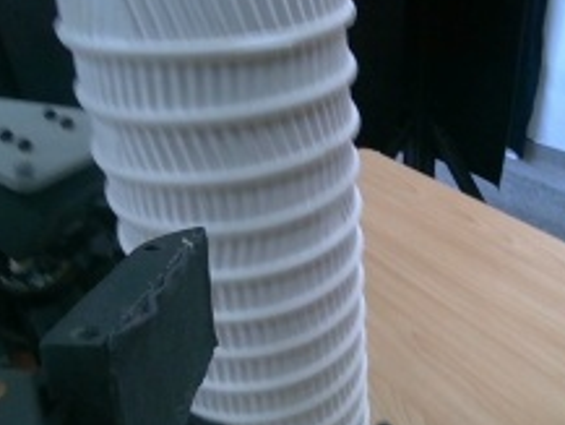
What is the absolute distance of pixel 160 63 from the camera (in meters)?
0.139

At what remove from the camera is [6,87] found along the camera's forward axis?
1.221m

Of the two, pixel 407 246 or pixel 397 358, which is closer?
pixel 397 358

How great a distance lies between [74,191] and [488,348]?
1.118 ft

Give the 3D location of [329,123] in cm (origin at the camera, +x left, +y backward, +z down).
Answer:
(-1.3, -15.7, -2.4)

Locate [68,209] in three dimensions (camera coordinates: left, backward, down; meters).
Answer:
(0.078, -0.222, -0.001)

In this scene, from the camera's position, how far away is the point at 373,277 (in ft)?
1.744

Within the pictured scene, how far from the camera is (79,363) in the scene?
0.066m

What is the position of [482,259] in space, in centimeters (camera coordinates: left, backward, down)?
(-19.7, -53.4, 4.6)

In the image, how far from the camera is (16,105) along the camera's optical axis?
21.9cm

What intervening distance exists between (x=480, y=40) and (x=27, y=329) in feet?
4.817

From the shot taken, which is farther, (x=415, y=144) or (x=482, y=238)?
(x=415, y=144)

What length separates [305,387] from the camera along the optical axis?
0.188 metres

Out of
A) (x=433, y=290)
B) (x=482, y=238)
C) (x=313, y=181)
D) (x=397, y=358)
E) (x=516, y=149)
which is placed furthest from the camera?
(x=516, y=149)

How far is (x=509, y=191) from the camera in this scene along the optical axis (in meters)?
1.870

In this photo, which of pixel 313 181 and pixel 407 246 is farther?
pixel 407 246

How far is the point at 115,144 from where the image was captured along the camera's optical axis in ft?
0.510

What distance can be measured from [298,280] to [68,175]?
0.099 metres

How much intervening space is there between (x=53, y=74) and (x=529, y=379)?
45.28 inches

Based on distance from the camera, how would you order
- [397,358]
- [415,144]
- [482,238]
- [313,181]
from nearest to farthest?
[313,181] < [397,358] < [482,238] < [415,144]

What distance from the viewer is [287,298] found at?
0.170 meters

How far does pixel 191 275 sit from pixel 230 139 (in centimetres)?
6.2

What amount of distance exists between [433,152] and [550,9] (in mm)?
592
